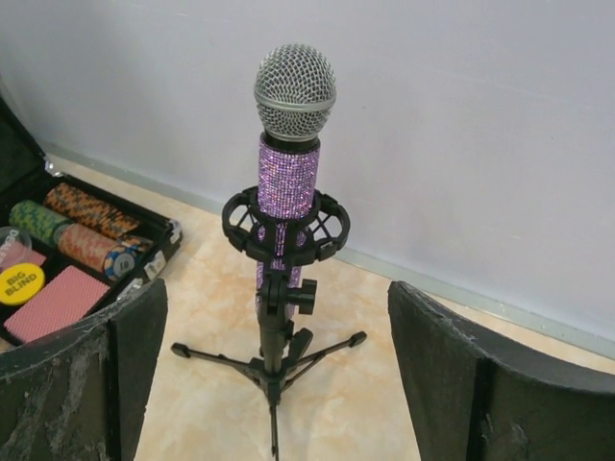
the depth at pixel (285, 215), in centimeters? 29.6 centimeters or so.
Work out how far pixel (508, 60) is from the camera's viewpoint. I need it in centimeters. Pixel (508, 60) sits about 32.4 centimeters away.
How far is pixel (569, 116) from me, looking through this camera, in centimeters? The depth is 33.6 centimeters.
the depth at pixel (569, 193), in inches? Maybe 15.1 inches.
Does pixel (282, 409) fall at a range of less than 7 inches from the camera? no
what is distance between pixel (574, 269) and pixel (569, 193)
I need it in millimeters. I'd say 101 millimeters.
